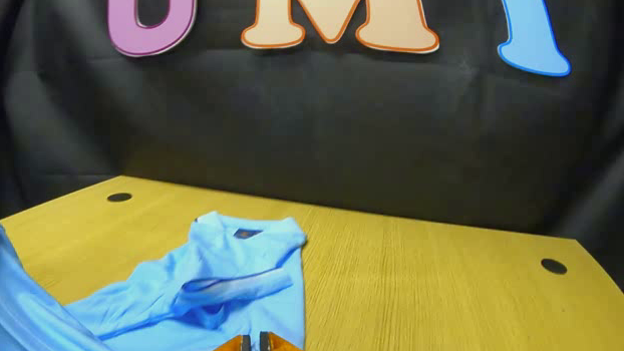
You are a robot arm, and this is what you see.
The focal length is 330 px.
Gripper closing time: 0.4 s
Input: For the wooden counter at 464,343 and point 489,70, which is farther from the camera?
Output: point 489,70
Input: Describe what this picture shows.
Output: A light-blue shirt lies crumpled on a yellowish wooden table in front of a black backdrop with large colorful letters, with orange gripper tips just visible at the bottom edge.
Input: Can you tell how far the shirt at 214,288 is from the camera?
Output: 10.6 inches
Input: How much distance lies between point 152,276 and the wooden counter at 464,343, point to point?
Output: 14.6 inches
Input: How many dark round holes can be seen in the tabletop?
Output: There are two dark round holes in the tabletop.
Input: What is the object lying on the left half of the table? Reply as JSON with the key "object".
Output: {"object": "light-blue shirt"}
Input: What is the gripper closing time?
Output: The gripper closing time is 0.4 s.
Input: From the viewpoint of this shot, is point 140,92 under 12 inches away?
Output: no
